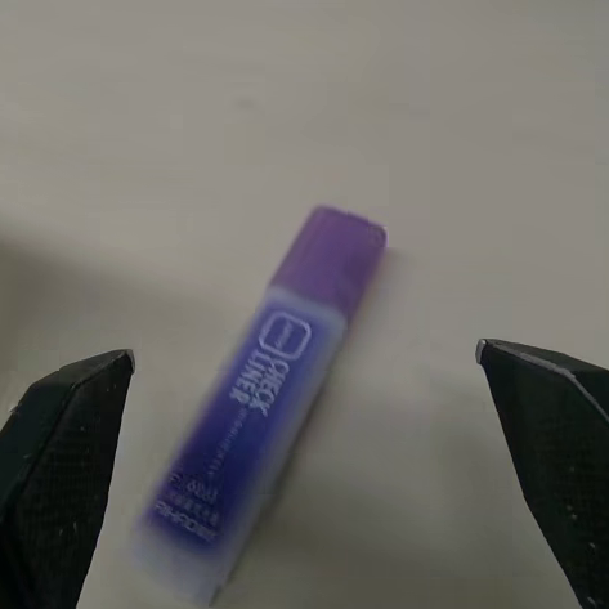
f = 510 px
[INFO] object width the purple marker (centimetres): 2.3
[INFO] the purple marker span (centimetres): 11.1
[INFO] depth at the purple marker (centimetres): 12.2
